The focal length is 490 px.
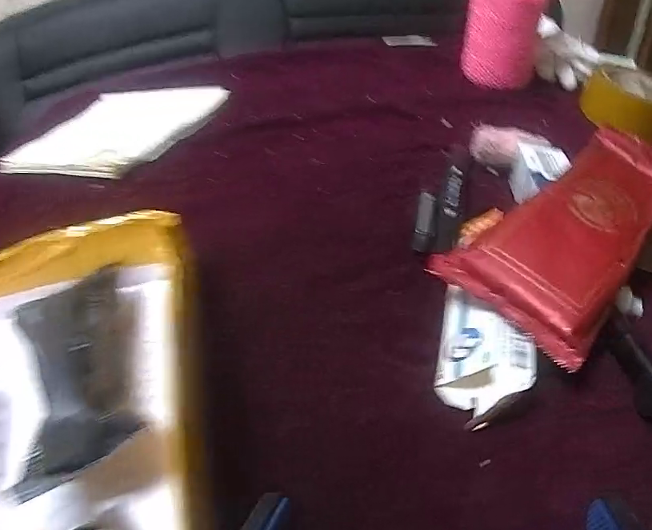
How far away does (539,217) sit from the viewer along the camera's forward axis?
8.87 inches

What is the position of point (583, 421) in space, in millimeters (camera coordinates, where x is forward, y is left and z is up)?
(192, -116, -69)

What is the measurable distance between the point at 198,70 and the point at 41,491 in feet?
1.77

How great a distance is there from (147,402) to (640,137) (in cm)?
49.4

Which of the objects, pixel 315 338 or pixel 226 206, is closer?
pixel 315 338

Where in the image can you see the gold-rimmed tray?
(179,310)

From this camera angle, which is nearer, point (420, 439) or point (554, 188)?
point (420, 439)

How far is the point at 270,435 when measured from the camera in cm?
20.1

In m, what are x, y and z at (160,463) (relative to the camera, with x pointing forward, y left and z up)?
(0.190, 0.074, -0.079)

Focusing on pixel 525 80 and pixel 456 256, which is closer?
pixel 456 256

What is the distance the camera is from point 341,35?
4.385ft

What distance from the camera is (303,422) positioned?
20.5cm

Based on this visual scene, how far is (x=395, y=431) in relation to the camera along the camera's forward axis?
0.648 ft

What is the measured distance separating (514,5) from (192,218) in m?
0.38

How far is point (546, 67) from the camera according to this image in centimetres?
53.5

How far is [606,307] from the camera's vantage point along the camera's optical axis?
195 mm

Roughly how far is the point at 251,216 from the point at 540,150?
20.4cm

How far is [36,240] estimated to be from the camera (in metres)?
0.26
